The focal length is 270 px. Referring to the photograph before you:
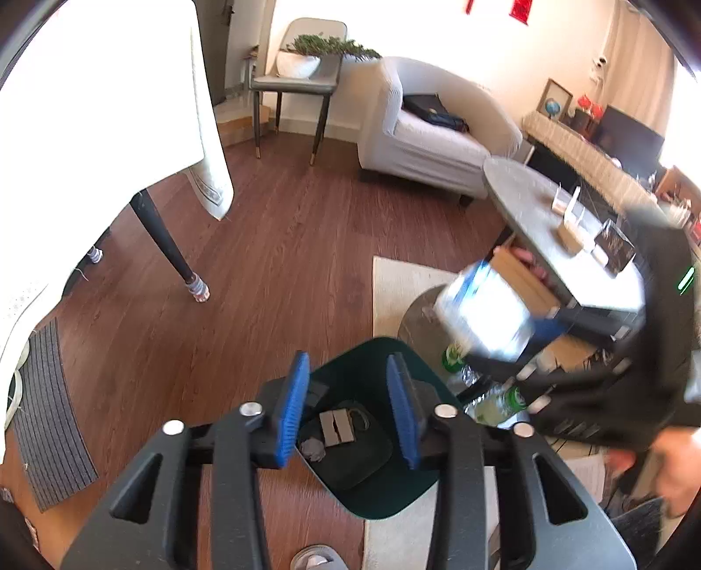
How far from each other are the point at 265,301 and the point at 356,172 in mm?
903

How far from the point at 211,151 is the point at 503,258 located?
1.728 feet

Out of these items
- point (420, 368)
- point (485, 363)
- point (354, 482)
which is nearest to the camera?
point (485, 363)

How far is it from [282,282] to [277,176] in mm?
647

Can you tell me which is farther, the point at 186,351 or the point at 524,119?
the point at 524,119

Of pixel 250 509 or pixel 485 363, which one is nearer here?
pixel 250 509

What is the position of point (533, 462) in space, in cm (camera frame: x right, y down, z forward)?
(5.1, 4.7, 5.0)

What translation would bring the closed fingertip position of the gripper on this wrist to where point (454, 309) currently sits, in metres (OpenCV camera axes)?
(0.069, -0.023, 0.035)

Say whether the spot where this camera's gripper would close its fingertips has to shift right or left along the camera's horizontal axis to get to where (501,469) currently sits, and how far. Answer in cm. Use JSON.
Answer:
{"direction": "right", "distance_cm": 4.8}

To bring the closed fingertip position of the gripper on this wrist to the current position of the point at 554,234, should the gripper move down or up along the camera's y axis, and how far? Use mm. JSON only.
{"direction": "up", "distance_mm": 104}

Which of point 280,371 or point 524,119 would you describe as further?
point 524,119

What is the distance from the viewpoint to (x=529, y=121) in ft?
4.08

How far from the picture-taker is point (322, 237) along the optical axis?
3.108 ft

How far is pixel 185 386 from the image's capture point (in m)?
0.54

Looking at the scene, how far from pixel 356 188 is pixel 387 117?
38.1 cm

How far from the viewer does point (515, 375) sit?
0.13 meters

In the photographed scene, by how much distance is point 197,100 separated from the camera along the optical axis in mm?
298

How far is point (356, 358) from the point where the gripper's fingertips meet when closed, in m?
0.30

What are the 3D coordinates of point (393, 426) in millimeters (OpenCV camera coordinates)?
(99, 299, 535)

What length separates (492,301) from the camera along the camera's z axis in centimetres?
17.3

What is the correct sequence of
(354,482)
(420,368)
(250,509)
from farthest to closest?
(354,482), (420,368), (250,509)

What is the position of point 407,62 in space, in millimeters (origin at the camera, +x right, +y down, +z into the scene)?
(321, -1237, 1043)

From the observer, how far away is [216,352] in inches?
24.22

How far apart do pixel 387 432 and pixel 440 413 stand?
1.864 ft

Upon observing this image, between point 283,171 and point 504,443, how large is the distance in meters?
1.36

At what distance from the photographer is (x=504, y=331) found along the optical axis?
0.16 meters

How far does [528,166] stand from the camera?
1300mm
